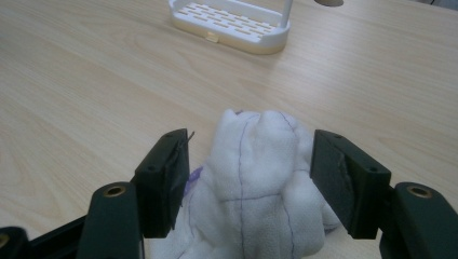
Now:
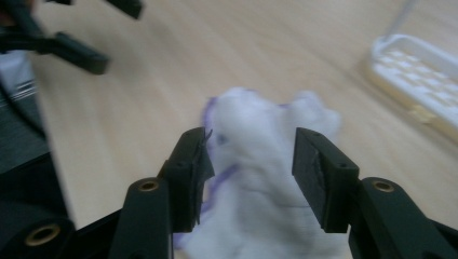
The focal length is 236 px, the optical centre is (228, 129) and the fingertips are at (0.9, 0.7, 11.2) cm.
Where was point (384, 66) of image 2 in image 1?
[183, 14]
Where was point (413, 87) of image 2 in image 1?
[205, 22]
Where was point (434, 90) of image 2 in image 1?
[219, 20]
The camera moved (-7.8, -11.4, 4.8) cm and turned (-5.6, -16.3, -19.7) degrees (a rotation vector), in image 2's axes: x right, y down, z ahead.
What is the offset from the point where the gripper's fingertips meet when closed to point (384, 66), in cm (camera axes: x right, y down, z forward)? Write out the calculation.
Match in image 1: (183, 14)
Lens distortion: small
Without the rotation = (183, 14) rotated by (5.6, 16.3, 19.7) degrees = (297, -15)
Parallax in x = 297 - 384 = -87 px
Pixels from centre = 297 - 228 = 69 px
Depth = (focal length * move right - pixels from centre * move ahead) / parallax = (236 * (-7.8) - 69 * 4.8) / (-87) = (-1840.8 - 331.2) / (-87) = -2172 / (-87) = 25.0 cm
Right of the camera: about 16.7 cm
Down from the camera: about -6.7 cm
Offset = (right, down, depth) - fingertips = (16.7, -6.7, 25.0) - (0.9, 0.7, 11.2) = (15.8, -7.4, 13.8) cm
If I closed now, would that point be between the fingertips? no
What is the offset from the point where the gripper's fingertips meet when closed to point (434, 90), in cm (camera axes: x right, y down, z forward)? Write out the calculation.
Match in image 1: (219, 20)
Lens distortion: small
Without the rotation = (219, 20) rotated by (5.6, 16.3, 19.7) degrees = (334, 0)
Parallax in x = 334 - 434 = -100 px
Pixels from centre = 334 - 228 = 106 px
Depth = (focal length * move right - pixels from centre * move ahead) / parallax = (236 * (-7.8) - 106 * 4.8) / (-100) = (-1840.8 - 508.8) / (-100) = -2349.6 / (-100) = 23.5 cm
Right of the camera: about 20.8 cm
Down from the camera: about -4.0 cm
Offset = (right, down, depth) - fingertips = (20.8, -4.0, 23.5) - (0.9, 0.7, 11.2) = (19.9, -4.7, 12.3) cm
If I closed now, would that point be between the fingertips? no
